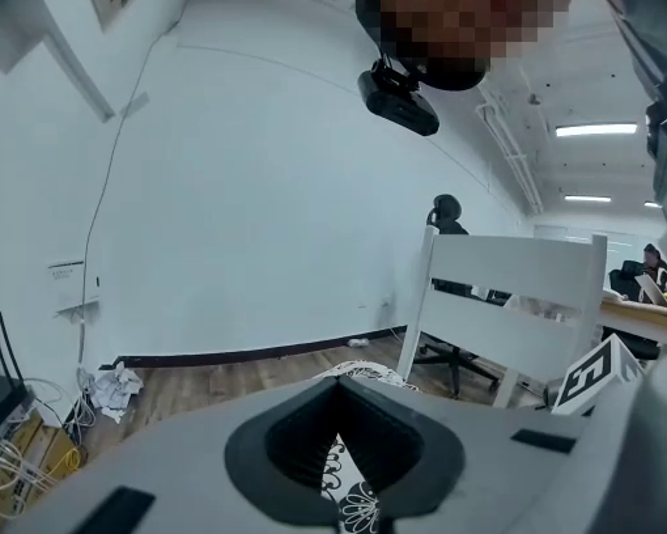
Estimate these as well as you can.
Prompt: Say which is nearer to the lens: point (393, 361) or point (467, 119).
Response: point (393, 361)

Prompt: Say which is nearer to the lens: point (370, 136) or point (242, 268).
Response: point (242, 268)

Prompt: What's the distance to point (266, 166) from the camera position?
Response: 112 centimetres

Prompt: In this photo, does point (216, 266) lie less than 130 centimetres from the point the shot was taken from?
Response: yep

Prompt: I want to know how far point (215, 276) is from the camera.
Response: 104 centimetres

